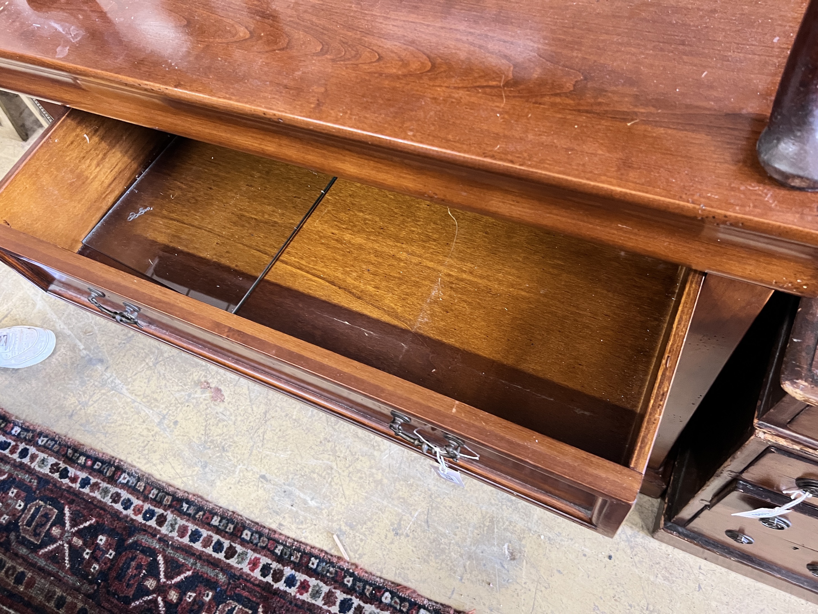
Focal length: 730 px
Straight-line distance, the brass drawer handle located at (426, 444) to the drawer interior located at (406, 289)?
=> That's roughly 25.7 centimeters.
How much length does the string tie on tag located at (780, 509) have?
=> Roughly 11.1 centimeters at its longest.
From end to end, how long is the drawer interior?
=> I make the drawer interior about 88.8 centimeters.
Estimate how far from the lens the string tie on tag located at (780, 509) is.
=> Roughly 97.9 centimeters.
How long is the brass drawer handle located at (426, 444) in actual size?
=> Estimated 13.3 centimeters.
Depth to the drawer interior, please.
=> The camera is 116.2 centimeters from the drawer interior.
